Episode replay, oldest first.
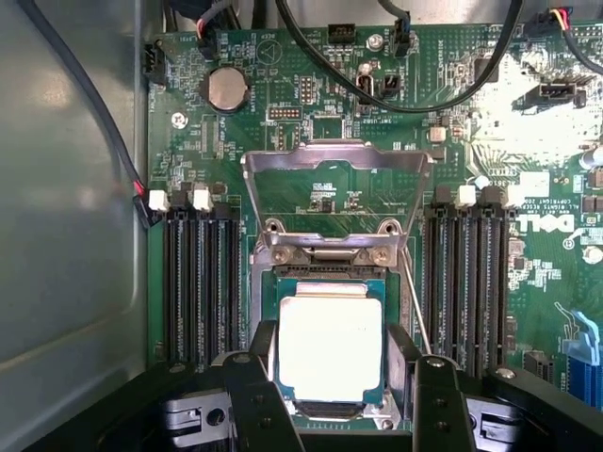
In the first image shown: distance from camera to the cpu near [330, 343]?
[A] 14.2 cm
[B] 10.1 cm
A
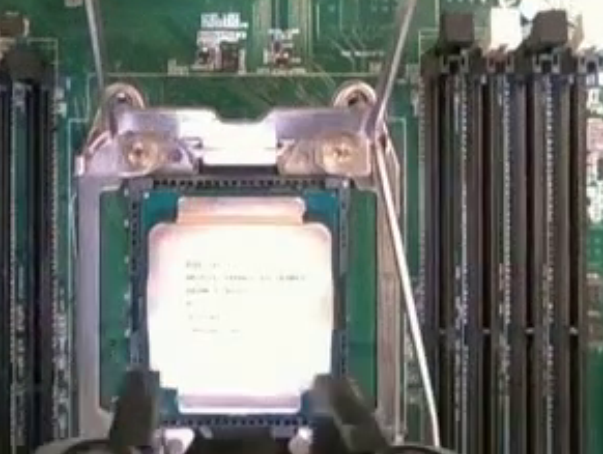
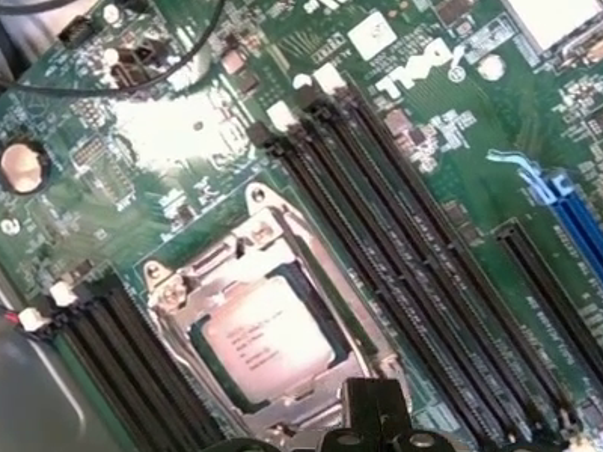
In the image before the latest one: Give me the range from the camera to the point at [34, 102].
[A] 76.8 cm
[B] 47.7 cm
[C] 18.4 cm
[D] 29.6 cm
C
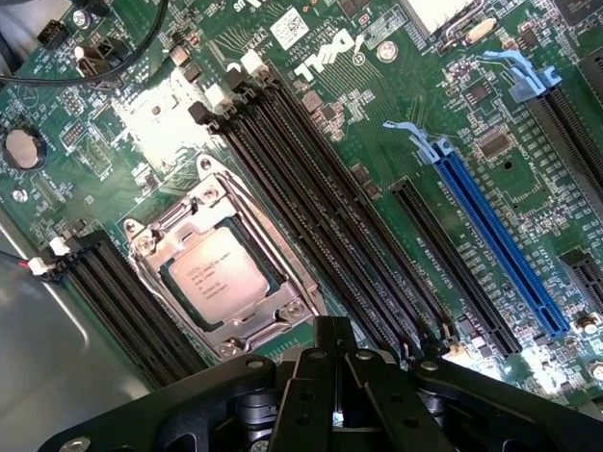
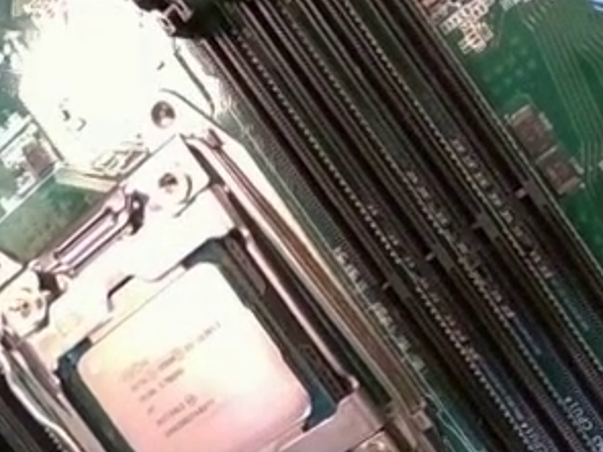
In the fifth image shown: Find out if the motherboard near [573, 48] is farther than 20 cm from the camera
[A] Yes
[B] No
B
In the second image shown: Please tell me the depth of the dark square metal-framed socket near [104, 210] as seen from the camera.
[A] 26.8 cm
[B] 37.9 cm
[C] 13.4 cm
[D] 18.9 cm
D
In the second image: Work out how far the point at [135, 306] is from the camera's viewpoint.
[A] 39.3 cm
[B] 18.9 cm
B
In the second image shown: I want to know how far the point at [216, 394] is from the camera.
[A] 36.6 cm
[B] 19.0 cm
B
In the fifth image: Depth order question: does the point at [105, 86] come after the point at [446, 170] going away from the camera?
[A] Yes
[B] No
A
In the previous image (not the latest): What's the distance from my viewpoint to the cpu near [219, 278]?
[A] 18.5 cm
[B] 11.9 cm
A
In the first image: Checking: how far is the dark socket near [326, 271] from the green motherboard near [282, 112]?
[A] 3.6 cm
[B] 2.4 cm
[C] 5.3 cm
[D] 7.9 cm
D
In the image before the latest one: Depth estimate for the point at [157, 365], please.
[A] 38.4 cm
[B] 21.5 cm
B
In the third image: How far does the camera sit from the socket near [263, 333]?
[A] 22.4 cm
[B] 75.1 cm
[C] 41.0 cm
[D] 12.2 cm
A
